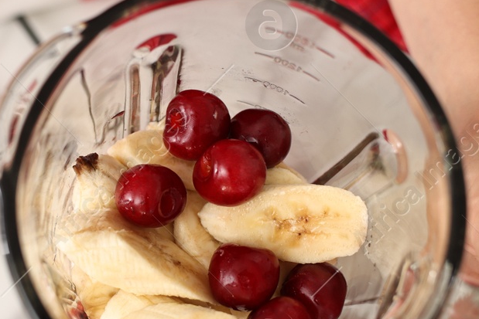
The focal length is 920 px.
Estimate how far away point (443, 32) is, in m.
0.483
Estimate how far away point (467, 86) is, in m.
0.469
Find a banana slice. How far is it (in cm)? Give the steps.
Location: (293, 222)
Edges: (199, 219), (364, 223)
Size in the image = √((364 − 199)² + (223 − 219)²) = 165 px
Physical size ≈ 6.5 cm
Distance from the camera = focal length × physical size ÷ size in the image = 920 × 6.5 ÷ 165 = 36.2 cm
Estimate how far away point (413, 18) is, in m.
0.498
